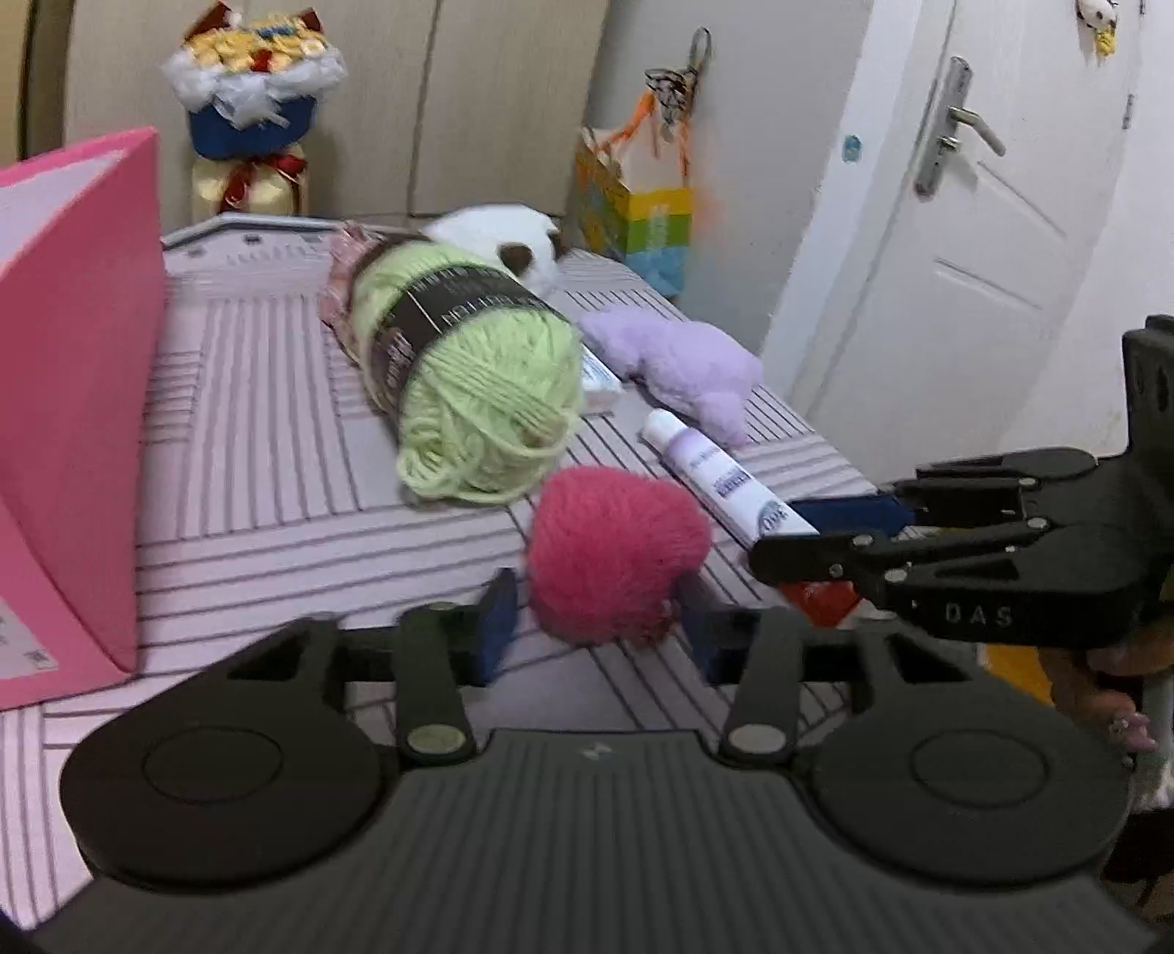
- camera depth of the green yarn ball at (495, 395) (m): 0.172
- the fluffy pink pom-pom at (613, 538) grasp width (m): 0.044
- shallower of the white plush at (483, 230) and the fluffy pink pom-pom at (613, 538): fluffy pink pom-pom
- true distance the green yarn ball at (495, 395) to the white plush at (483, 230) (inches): 5.7
